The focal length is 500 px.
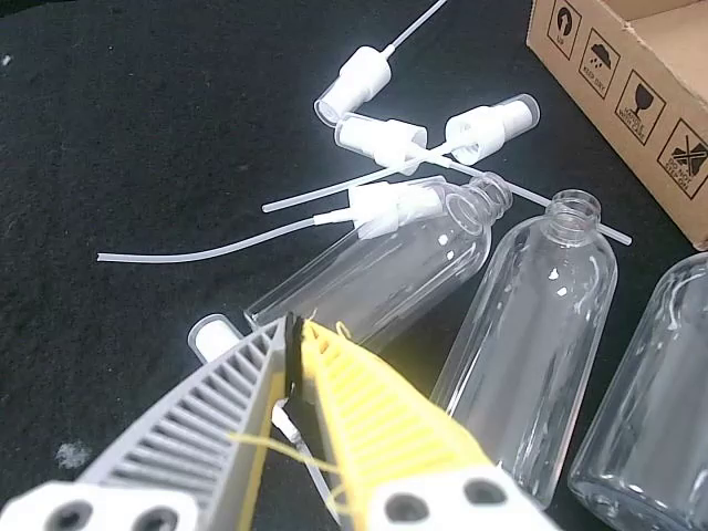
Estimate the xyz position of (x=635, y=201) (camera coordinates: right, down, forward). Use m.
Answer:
(0.130, -0.025, 0.224)

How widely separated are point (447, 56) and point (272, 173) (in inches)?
4.95

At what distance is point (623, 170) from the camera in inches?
9.24

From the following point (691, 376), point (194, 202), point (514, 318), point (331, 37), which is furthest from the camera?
point (331, 37)

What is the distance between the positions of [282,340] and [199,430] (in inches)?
1.39

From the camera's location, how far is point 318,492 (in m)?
0.173

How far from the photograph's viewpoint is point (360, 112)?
276 millimetres

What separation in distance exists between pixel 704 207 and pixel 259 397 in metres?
0.190

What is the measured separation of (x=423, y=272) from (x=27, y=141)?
0.836 feet

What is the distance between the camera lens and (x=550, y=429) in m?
0.169

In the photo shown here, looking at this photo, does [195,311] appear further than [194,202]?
No

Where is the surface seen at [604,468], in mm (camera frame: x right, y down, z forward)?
(74, 60, 143)

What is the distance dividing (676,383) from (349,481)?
0.121 meters

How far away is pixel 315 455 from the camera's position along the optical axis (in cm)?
17.9

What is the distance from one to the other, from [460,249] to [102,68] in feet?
0.901

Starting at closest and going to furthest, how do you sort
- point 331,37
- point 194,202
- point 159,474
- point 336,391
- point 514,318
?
point 159,474 < point 336,391 < point 514,318 < point 194,202 < point 331,37

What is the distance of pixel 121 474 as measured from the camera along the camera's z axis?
0.080m

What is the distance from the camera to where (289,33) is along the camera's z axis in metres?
0.327

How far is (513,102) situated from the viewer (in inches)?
9.74

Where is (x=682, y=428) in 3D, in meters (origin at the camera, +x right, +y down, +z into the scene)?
(0.098, 0.049, 0.145)

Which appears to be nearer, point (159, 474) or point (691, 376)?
point (159, 474)

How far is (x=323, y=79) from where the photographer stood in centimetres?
29.6

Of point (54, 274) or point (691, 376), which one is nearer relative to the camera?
point (691, 376)
